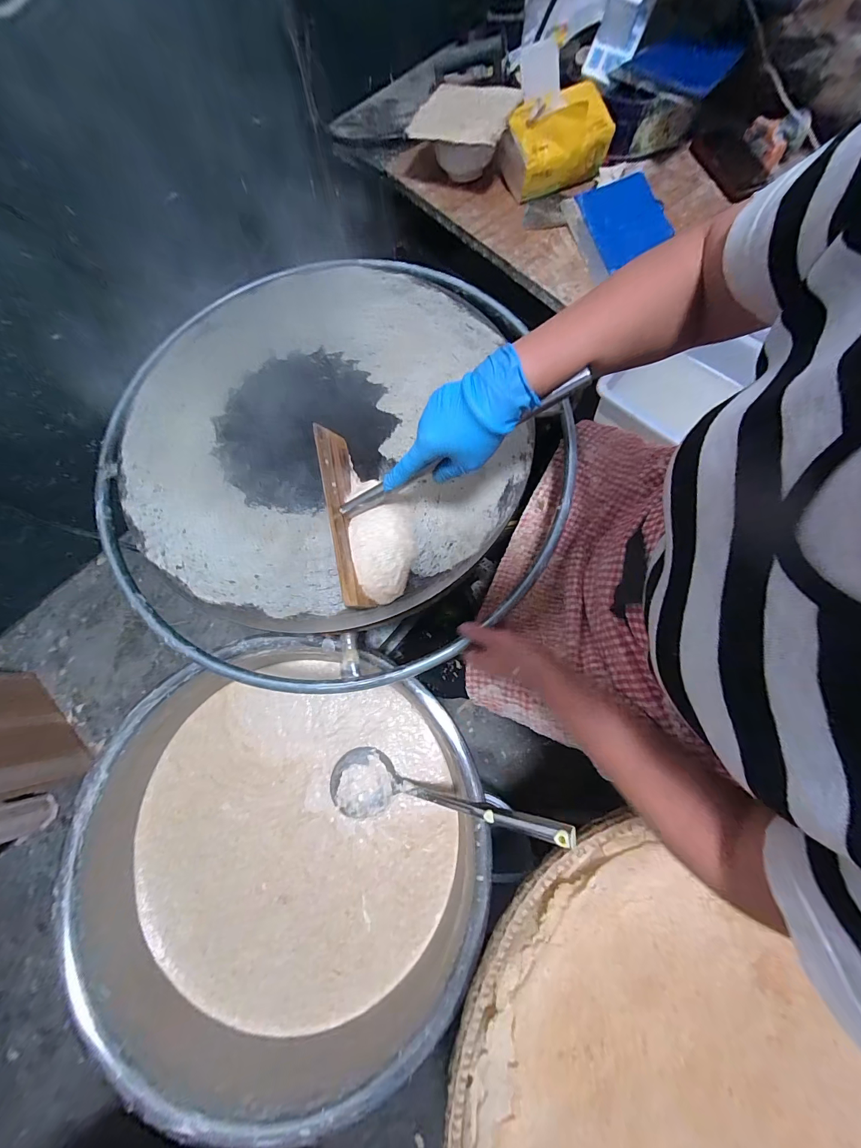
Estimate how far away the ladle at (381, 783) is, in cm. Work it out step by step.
Edge pixels: (330, 792), (574, 827)
Actual span ~ 36.8 cm
Apparent span = sqrt((574 - 330)**2 + (827 - 792)**2) = 246 px
Focal length ~ 370 px
Distance = focal length * actual span / apparent span = 370 * 36.8 / 246 = 55.3 cm
